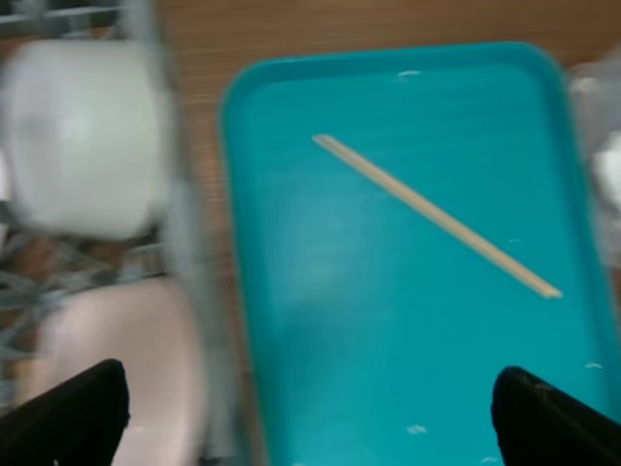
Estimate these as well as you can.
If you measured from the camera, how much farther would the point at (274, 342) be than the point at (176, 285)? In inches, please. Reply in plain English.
Just about 4.0 inches.

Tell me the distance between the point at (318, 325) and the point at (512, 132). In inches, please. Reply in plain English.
About 9.5 inches, straight-line.

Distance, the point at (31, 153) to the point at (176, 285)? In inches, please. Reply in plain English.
I get 3.9 inches.

